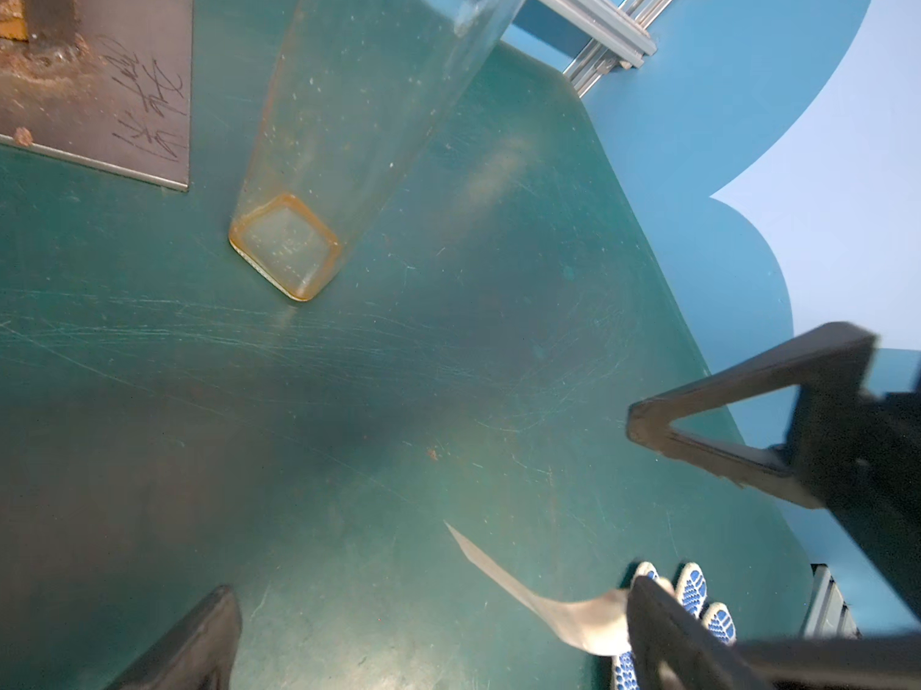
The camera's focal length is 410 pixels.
finger alignment to the grey metal plate located at (104, 114) (inches; positive means right and down) = [-6.1, -3.8]
distance from camera to the grey metal plate located at (104, 114) (inches) = 7.6
